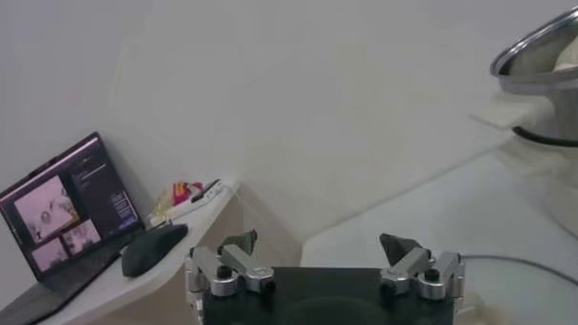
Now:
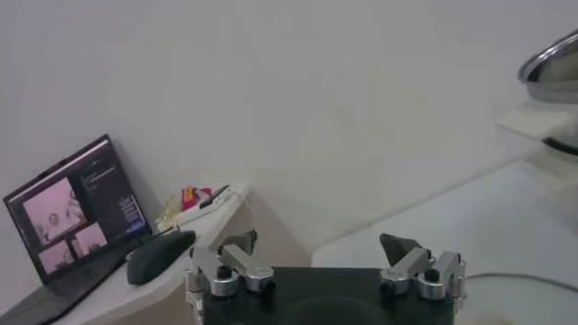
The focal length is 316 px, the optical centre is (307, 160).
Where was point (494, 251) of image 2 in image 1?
[472, 235]
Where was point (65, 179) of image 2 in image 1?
[56, 177]
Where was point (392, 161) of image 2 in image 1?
[378, 152]
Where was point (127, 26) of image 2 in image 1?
[112, 23]
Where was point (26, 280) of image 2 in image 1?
[20, 278]
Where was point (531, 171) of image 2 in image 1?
[503, 158]
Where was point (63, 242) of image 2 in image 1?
[56, 239]
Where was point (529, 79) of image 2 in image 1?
[500, 72]
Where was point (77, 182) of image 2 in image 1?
[68, 180]
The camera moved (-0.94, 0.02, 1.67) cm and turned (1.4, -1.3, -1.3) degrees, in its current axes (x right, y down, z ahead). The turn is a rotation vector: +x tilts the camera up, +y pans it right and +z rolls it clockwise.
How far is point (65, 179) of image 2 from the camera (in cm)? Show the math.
Same point in image 1: (56, 177)
Lens distortion: small
Without the rotation = (56, 177) rotated by (-1.4, 1.3, 1.3) degrees = (67, 179)
Shift in x = 67 - 65 = 2 px, too small to triangulate
Depth: about 74.0 cm
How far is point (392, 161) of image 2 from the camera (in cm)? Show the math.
Same point in image 1: (378, 152)
Lens distortion: small
Without the rotation = (378, 152) rotated by (-1.4, 1.3, 1.3) degrees = (386, 161)
Shift in x = 386 - 392 = -6 px, too small to triangulate
Depth: about 64.6 cm
